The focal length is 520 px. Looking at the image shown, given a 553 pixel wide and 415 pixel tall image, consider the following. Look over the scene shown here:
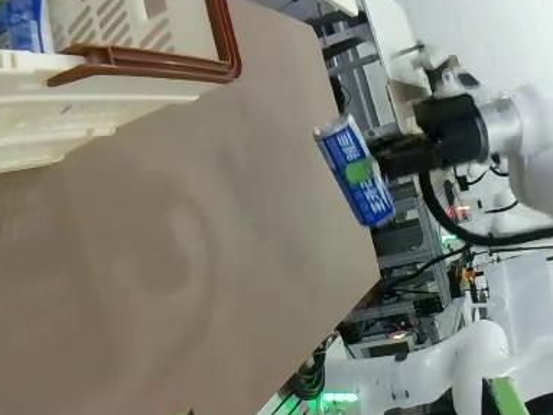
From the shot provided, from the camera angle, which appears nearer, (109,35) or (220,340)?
(109,35)

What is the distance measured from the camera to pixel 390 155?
1.970 feet

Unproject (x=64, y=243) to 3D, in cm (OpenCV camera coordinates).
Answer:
(-18.9, 2.9, 43.9)

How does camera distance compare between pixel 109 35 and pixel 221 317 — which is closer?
pixel 109 35

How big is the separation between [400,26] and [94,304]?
321.1cm

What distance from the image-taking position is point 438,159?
1.971 feet

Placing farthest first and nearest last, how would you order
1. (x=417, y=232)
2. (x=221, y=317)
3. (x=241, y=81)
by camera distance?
(x=417, y=232)
(x=241, y=81)
(x=221, y=317)

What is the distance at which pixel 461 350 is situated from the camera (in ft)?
3.142

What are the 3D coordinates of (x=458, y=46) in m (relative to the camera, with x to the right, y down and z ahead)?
(1.486, -1.363, 4.055)

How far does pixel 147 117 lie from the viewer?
580mm

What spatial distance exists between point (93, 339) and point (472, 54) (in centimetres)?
422.0

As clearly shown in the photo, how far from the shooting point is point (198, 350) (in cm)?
56.2

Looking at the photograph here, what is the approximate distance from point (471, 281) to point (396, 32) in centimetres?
159.7

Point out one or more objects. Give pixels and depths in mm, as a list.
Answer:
- basket (54, 83): 231 mm

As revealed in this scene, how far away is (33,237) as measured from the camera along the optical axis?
0.410 meters

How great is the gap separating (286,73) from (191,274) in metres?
0.502

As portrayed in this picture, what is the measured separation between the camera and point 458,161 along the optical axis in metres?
0.605

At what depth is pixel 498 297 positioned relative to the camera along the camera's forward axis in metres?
3.205
